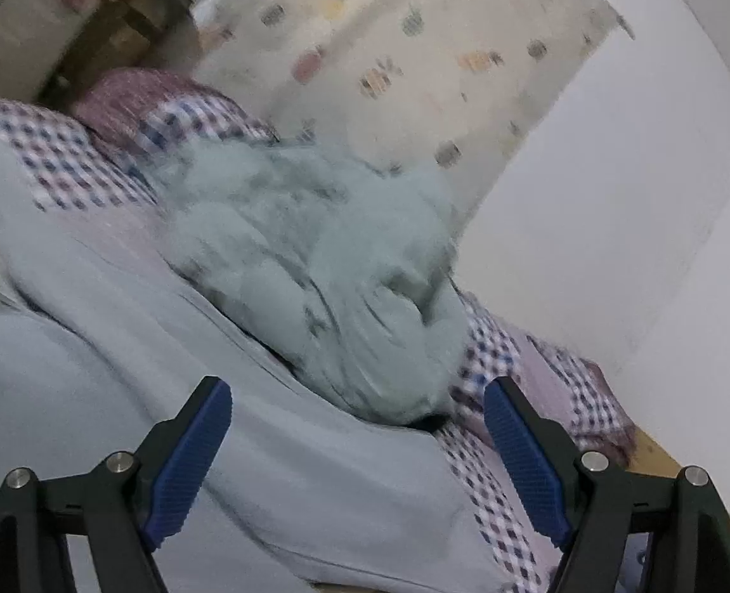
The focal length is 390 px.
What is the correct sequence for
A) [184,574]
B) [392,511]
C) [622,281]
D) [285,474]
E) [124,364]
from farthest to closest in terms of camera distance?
[622,281], [392,511], [285,474], [124,364], [184,574]

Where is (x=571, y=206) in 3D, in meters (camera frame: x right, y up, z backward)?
(0.795, 0.336, -1.317)

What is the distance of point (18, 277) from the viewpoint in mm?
180

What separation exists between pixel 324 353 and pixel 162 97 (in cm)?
65.7

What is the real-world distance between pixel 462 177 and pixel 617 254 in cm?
76.0

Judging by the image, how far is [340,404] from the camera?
0.52m

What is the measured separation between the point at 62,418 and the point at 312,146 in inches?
27.77

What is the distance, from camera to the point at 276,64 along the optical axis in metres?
1.15

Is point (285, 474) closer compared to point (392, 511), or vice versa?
point (285, 474)

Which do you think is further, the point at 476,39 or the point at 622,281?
the point at 622,281

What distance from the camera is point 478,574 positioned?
15.31 inches

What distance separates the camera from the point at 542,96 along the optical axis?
1.21m

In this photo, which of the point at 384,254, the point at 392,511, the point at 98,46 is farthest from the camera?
the point at 98,46

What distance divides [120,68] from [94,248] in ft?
3.11

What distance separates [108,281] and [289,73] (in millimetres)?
1183

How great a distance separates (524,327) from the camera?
1.41 meters

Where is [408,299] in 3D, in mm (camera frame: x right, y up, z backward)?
(63, -4, -566)

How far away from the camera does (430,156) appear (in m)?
1.26

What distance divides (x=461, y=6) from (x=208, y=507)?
1.58 metres

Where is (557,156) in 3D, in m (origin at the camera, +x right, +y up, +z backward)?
(0.730, 0.518, -1.271)

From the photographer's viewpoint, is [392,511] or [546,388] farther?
[546,388]

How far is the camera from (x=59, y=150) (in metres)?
0.46

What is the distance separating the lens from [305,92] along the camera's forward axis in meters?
1.18
